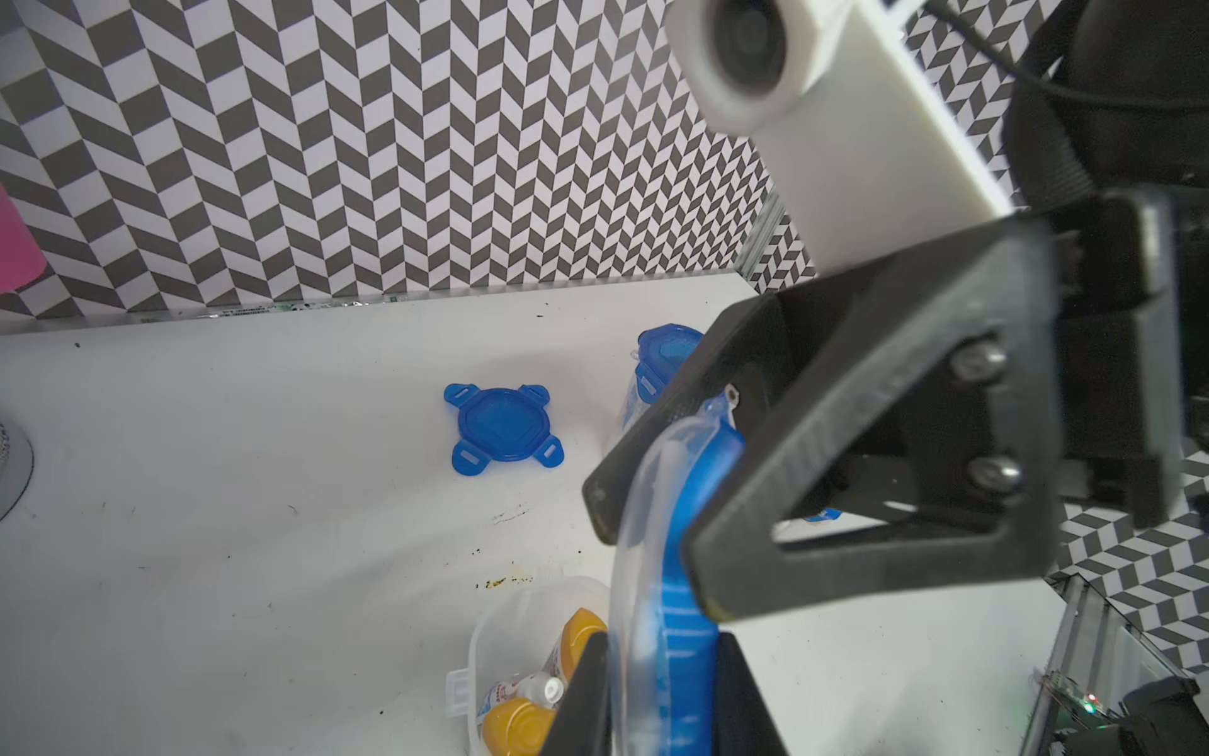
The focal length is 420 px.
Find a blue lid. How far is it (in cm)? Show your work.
Location: (501, 416)
Edges: (459, 430), (548, 420)
Apparent span = √((548 − 459)² + (430 − 420)²) = 90 px
True span ≈ 8.7 cm
Depth = focal length × true span / apparent span = 420 × 8.7 / 90 = 40.6 cm
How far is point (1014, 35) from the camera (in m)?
0.519
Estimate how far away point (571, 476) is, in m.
0.421
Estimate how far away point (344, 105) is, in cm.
38.5
